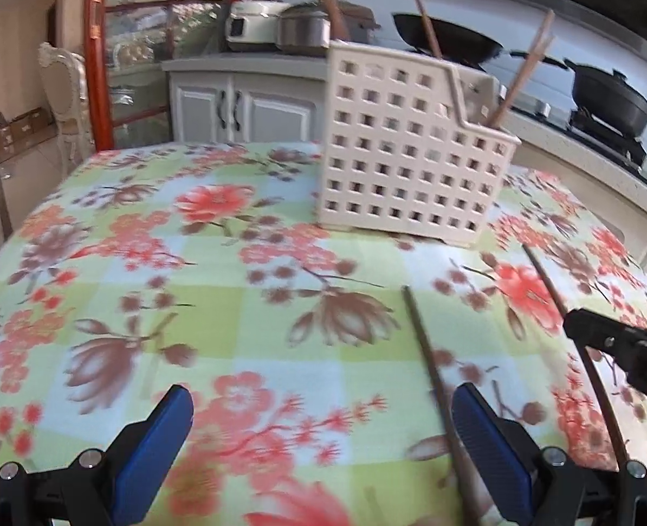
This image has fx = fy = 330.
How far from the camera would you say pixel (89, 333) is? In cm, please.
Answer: around 16.4 cm
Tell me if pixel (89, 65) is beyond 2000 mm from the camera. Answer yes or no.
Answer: no
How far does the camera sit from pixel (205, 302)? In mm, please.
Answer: around 194 mm
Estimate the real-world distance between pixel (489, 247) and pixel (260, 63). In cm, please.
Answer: around 74.0 cm
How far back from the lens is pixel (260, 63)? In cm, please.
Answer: around 73.4 cm
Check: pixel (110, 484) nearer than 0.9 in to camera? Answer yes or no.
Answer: no
